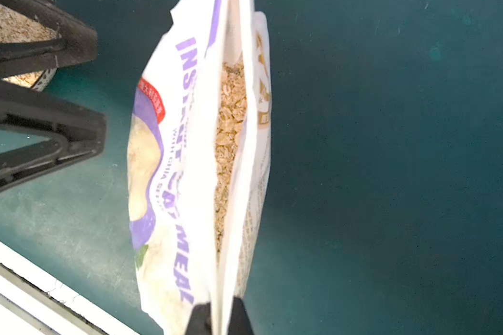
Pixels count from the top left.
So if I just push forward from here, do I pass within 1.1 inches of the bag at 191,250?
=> yep
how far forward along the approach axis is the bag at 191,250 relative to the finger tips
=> approx. 1.7 centimeters
